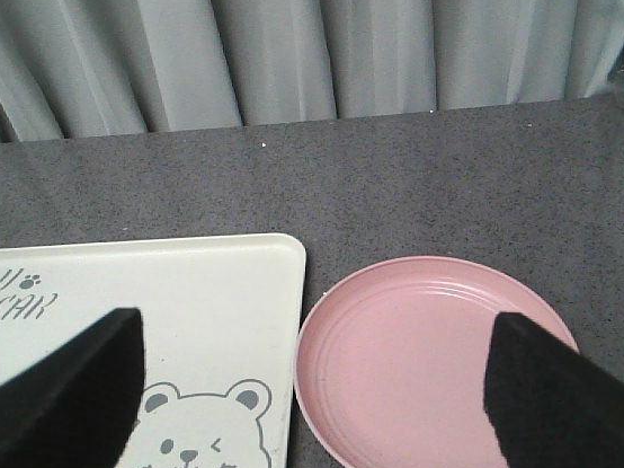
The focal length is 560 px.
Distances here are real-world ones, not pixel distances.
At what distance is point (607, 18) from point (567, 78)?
0.08 metres

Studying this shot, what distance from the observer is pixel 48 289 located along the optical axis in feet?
1.77

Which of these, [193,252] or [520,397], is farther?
[193,252]

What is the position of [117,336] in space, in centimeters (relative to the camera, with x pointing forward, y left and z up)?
(10.5, 3.6, -1.9)

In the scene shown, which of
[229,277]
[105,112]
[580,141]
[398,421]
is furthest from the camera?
[105,112]

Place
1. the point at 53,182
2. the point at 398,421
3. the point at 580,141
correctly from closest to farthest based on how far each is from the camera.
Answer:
the point at 398,421 → the point at 580,141 → the point at 53,182

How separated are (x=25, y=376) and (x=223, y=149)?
636 millimetres

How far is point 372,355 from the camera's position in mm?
431

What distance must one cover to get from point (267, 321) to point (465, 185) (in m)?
0.26

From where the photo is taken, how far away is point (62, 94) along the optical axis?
0.75 m

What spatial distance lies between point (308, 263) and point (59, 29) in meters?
0.45

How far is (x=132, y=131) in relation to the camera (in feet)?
2.50

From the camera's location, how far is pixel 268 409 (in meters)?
0.41

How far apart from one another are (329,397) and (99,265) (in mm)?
280

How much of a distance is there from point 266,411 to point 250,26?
0.46 meters

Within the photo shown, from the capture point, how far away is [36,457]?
78 mm

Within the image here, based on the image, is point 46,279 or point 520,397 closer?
point 520,397

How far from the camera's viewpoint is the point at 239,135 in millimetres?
730

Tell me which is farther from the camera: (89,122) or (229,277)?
(89,122)

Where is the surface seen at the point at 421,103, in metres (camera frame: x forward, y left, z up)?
(0.712, -0.142, 0.169)

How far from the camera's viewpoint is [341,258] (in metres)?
0.53

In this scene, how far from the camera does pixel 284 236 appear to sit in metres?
0.54

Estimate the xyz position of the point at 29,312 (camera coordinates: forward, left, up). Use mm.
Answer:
(520, 257, -72)
